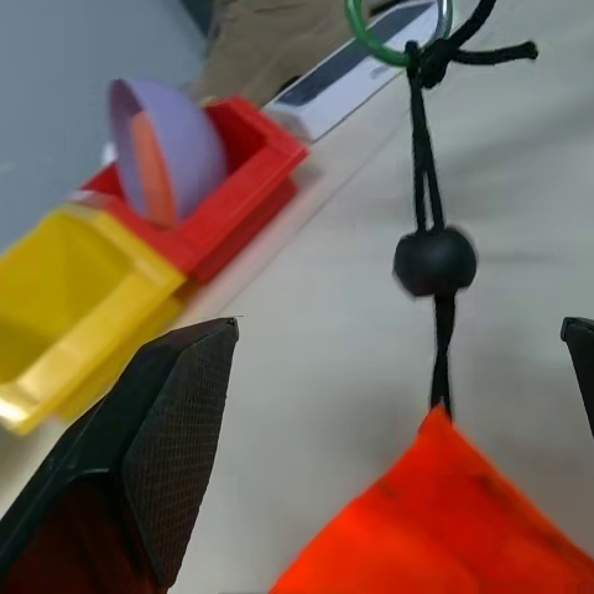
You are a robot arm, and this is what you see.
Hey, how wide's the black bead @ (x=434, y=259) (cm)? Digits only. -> 1.9
